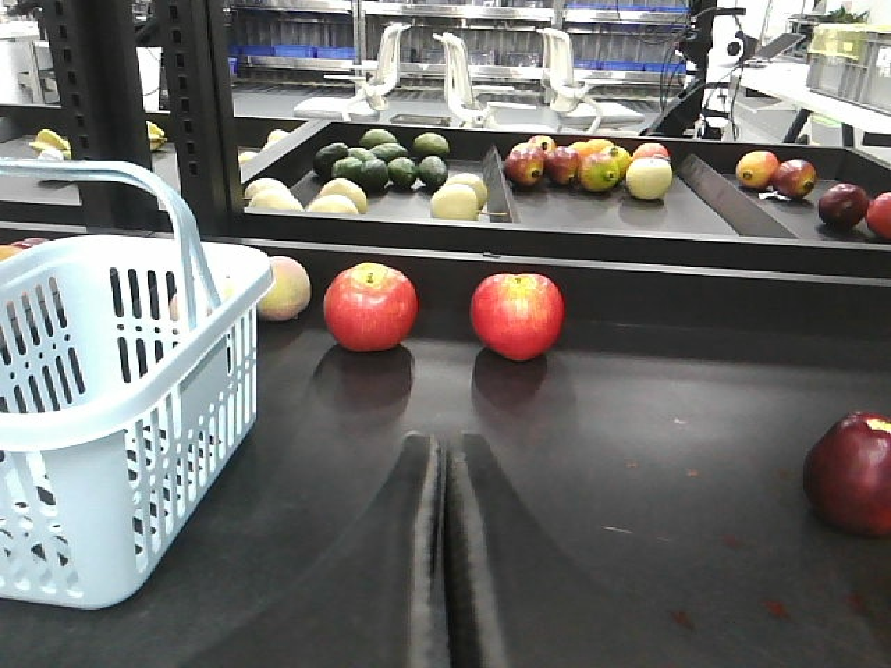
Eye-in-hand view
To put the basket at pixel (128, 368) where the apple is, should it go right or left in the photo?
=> right
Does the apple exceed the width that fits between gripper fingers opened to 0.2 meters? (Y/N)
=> N
